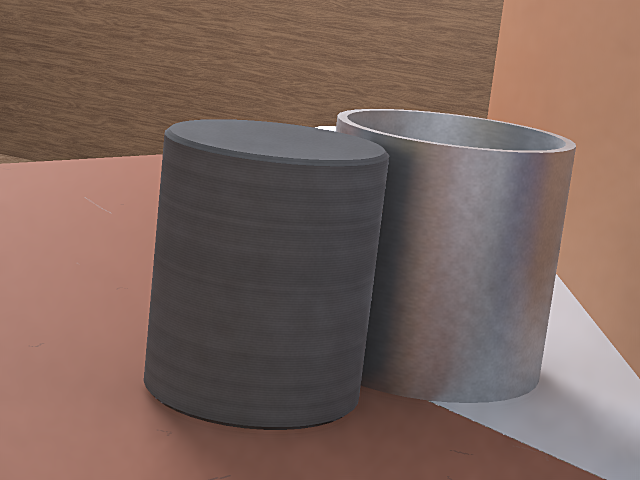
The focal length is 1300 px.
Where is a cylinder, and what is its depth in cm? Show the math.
Position in the image: (263, 272)
Edges: (153, 264), (372, 286)
Apparent size = sqrt((372 - 153)^2 + (286 - 264)^2) = 220 px
Actual size ≈ 6.0 cm
Distance = focal length * actual size / apparent size = 1300 * 6.0 / 220 = 35.5 cm
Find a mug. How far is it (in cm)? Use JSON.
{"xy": [462, 253], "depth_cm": 37.5}
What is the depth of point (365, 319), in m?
0.363
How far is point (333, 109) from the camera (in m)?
3.966
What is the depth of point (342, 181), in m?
0.338
